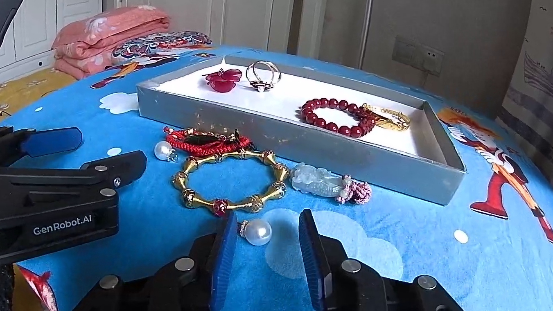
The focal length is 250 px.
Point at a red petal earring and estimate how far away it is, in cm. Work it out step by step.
Pixel: (223, 80)
Endpoints: (210, 85), (242, 73)
Size in the image = √((242 - 210)² + (85 - 73)²) = 34 px
Actual size ≈ 4.1 cm
Depth = focal length · actual size / size in the image = 250 · 4.1 / 34 = 30.1 cm
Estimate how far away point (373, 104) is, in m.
0.297
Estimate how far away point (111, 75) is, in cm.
36.1
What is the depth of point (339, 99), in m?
0.298
